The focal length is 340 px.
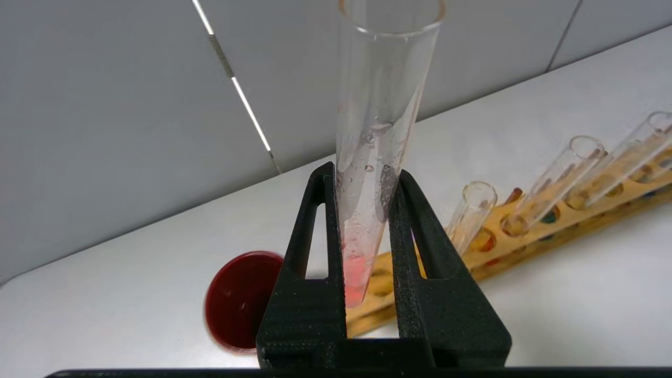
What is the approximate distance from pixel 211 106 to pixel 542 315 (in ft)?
1.229

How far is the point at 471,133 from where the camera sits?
16.88 inches

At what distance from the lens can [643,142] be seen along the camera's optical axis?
0.287 meters

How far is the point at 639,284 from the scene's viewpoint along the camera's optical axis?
31.3 cm

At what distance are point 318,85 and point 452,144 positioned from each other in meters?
0.186

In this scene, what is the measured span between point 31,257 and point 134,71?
30.9 cm

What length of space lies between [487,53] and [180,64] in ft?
1.108

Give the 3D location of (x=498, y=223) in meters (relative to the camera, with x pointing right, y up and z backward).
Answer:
(0.135, -0.030, -0.274)

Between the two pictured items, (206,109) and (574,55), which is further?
(574,55)

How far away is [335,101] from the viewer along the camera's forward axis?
38.4cm

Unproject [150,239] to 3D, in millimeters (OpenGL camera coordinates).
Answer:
(-229, -67, -423)

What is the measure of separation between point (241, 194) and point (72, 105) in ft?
0.649

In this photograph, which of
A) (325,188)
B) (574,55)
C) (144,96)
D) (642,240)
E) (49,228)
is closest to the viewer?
(325,188)

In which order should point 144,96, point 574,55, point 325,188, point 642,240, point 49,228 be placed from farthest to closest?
point 574,55, point 49,228, point 642,240, point 144,96, point 325,188

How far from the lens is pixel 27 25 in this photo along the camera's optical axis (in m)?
0.237

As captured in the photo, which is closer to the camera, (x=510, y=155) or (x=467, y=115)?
(x=510, y=155)

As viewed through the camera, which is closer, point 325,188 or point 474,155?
point 325,188

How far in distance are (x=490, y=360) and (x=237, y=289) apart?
0.269 meters

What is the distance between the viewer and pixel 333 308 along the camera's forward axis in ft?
0.245

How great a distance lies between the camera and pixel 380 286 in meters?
0.263

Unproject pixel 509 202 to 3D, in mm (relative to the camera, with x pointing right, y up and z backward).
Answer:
(154, -14, -293)

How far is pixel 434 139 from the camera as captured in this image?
1.421 ft

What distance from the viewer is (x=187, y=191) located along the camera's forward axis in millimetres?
421
